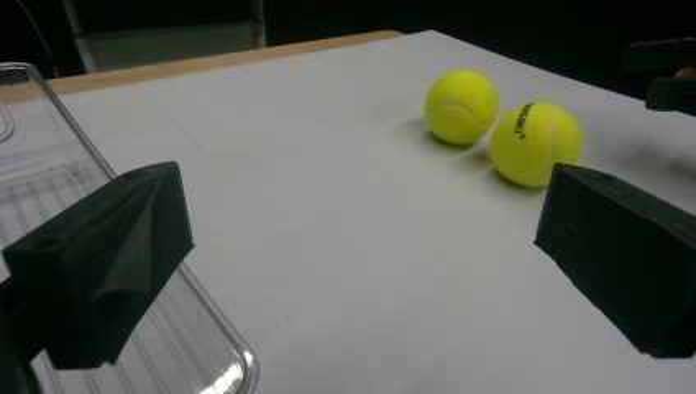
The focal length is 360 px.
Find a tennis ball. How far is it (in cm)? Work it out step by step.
Location: (462, 102)
Opposite edges: (444, 140), (478, 72)
Size in the image = √((478 - 444)² + (140 - 72)²) = 76 px
Real size ≈ 6.3 cm
Depth = focal length × real size / size in the image = 360 × 6.3 / 76 = 29.8 cm
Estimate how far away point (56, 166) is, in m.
0.251
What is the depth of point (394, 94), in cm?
42.2
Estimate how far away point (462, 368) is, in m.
0.167
